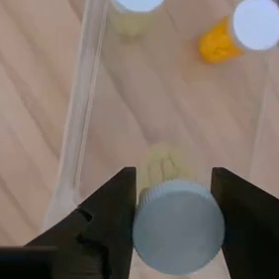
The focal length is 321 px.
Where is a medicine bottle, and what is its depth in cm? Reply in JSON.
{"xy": [176, 225], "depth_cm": 8.3}
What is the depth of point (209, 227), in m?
0.084
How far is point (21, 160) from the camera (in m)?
0.204
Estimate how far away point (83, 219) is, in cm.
6.8
